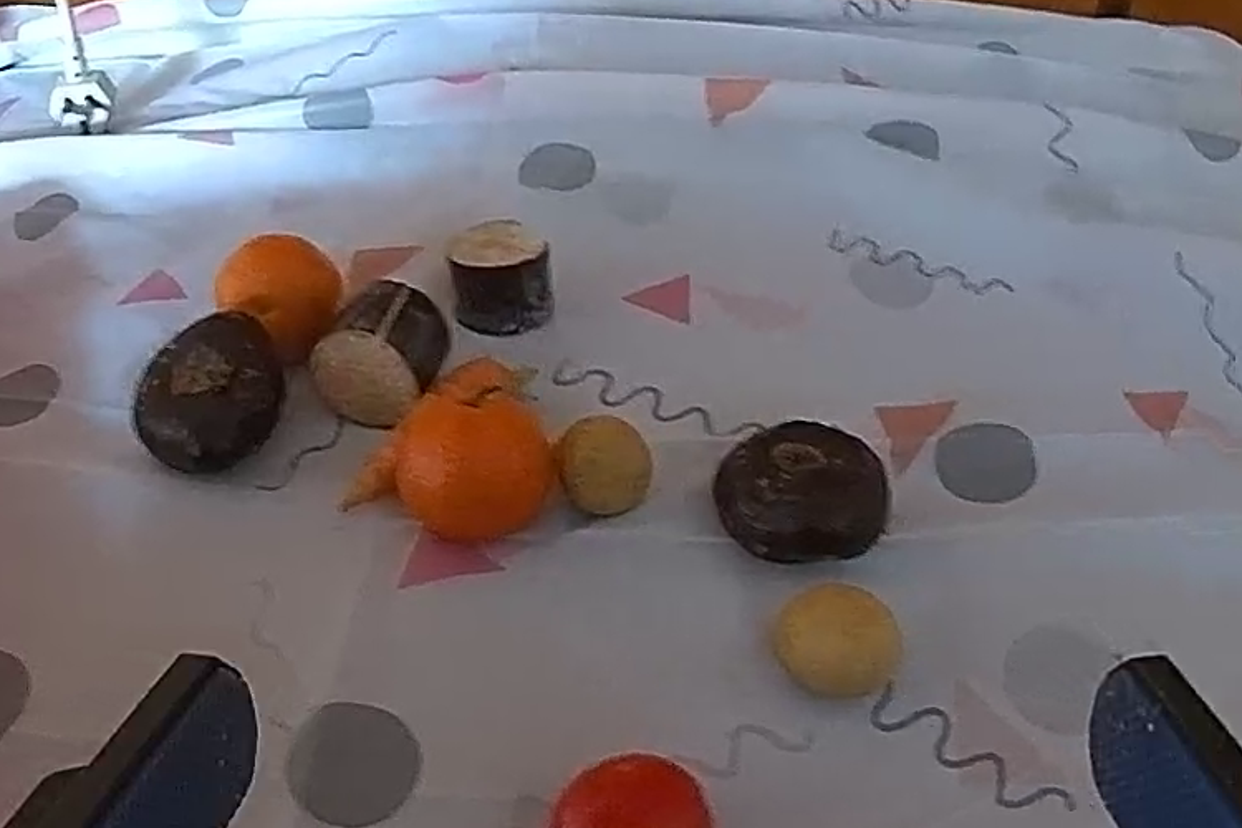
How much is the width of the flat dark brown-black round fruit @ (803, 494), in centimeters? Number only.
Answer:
4.4
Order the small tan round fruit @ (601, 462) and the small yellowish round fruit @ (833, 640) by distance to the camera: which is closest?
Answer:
small yellowish round fruit
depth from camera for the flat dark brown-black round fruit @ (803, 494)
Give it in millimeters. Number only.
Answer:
245
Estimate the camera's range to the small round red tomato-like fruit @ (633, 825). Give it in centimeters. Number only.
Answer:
17.7
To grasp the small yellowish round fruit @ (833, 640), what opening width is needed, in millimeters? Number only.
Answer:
30
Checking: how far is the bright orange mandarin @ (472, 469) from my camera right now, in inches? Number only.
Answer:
9.5
